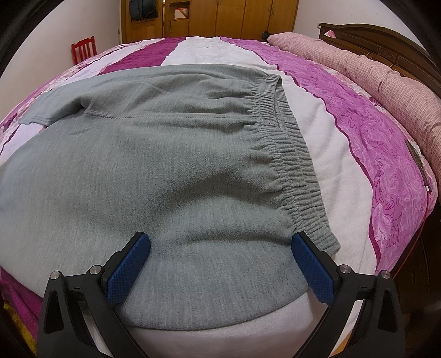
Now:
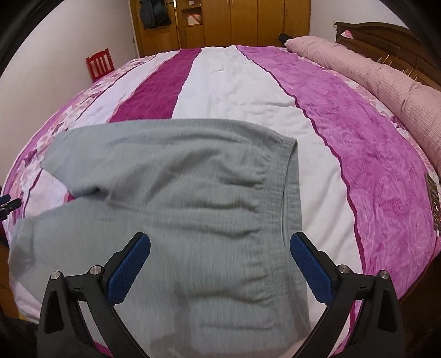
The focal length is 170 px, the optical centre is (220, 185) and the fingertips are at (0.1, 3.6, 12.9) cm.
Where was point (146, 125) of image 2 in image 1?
[134, 70]
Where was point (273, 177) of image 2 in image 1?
[262, 93]
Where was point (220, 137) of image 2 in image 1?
[208, 74]
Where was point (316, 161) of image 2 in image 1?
[301, 97]
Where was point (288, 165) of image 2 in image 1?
[275, 91]
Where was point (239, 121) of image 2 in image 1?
[226, 65]
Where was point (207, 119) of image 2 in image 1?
[195, 64]
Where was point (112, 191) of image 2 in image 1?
[93, 101]
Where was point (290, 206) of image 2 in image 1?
[284, 114]
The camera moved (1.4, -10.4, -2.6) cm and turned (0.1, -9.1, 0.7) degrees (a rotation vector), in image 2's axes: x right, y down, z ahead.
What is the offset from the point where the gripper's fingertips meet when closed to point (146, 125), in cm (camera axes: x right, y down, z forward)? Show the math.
In image 1: (134, 70)
Lens distortion: too large to triangulate
Estimated depth ≈ 29.3 cm
Right of the camera ≈ -14.5 cm
Down from the camera ≈ -11.7 cm
Offset = (right, down, depth) - fingertips = (-14.5, -11.7, 29.3) - (0.1, 3.6, 12.9) = (-14.6, -15.3, 16.4) cm
Between the fingers? no
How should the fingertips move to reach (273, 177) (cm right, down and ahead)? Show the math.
In image 1: (262, 93)
Lens distortion: too large to triangulate
Estimated depth ≈ 19.9 cm
Right of the camera ≈ 6.4 cm
Down from the camera ≈ -1.0 cm
Offset = (right, down, depth) - fingertips = (6.4, -1.0, 19.9) - (0.1, 3.6, 12.9) = (6.3, -4.6, 7.0) cm
Between the fingers? no
